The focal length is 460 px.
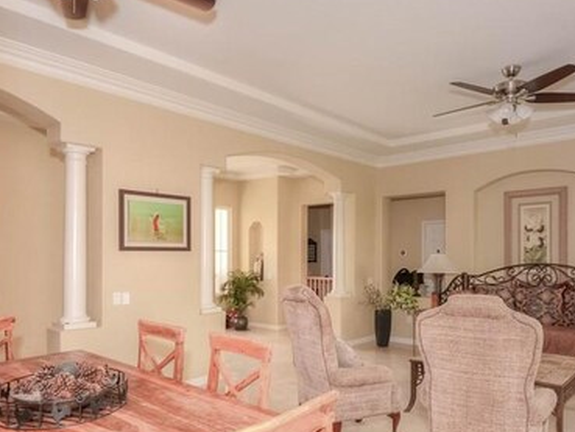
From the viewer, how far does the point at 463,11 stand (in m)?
3.12

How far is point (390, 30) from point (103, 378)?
117 inches

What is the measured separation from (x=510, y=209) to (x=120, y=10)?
205 inches

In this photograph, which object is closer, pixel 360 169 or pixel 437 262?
pixel 437 262

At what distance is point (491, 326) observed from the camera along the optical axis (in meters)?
2.31

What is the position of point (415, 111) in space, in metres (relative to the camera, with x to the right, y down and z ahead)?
(1.50, -1.20, 5.28)

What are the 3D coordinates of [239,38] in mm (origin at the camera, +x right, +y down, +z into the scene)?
(-357, -1348, 3576)

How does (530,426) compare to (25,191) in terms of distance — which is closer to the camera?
(530,426)

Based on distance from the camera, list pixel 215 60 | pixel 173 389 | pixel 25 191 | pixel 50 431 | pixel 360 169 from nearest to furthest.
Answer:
pixel 50 431, pixel 173 389, pixel 215 60, pixel 25 191, pixel 360 169

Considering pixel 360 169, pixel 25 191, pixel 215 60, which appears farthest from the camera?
pixel 360 169

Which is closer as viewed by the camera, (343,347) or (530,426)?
(530,426)

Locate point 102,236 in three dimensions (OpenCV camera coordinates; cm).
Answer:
(-161, 19, 407)

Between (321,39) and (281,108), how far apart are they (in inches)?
57.3

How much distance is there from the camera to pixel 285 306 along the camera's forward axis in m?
3.41

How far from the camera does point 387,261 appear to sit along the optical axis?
24.3 feet

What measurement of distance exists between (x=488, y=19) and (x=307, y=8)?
1285 mm

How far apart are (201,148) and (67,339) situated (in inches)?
87.1

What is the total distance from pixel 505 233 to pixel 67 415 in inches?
228

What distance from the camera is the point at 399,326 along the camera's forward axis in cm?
699

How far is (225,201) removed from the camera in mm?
9249

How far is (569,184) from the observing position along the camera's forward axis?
18.5 feet

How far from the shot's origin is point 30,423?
65.5 inches

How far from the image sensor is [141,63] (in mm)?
3861
